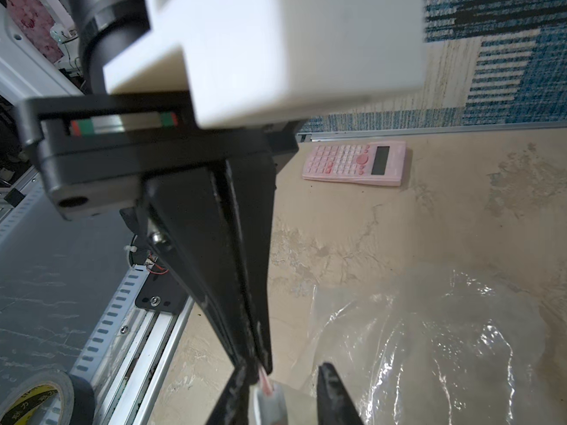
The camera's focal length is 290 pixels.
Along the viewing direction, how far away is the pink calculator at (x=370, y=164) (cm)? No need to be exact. 45 cm
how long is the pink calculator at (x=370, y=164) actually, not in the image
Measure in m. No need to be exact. 0.15 m
